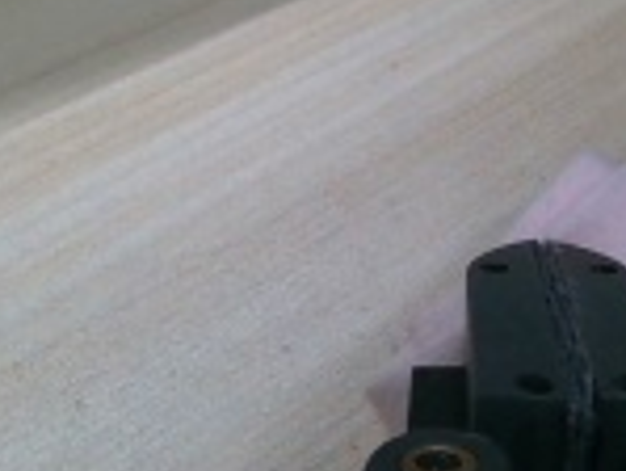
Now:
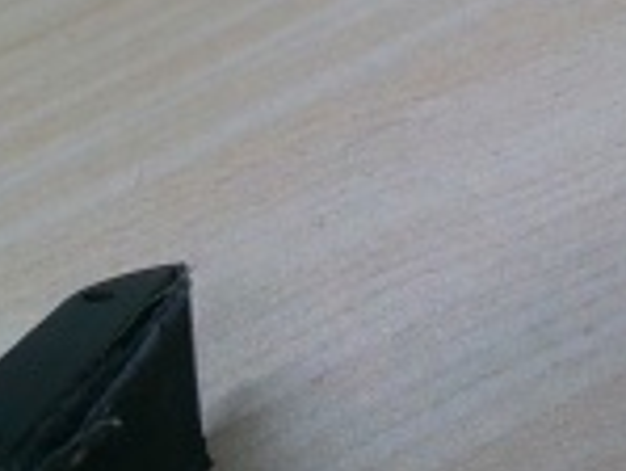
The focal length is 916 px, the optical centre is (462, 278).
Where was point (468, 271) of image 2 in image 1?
out of view
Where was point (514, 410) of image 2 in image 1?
out of view
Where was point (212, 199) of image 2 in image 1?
out of view
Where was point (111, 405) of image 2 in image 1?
on the gripper
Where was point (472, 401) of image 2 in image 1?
out of view
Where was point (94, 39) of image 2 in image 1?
out of view
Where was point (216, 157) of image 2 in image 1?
out of view
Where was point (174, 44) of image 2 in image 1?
out of view
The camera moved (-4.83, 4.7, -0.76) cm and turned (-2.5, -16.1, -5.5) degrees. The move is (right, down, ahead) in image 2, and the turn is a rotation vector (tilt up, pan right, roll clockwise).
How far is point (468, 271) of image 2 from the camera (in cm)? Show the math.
Same point in image 1: out of view, so can't triangulate
Depth ≈ 11.4 cm
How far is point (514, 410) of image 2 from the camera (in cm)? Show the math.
Same point in image 1: out of view, so can't triangulate
Depth ≈ 10.6 cm
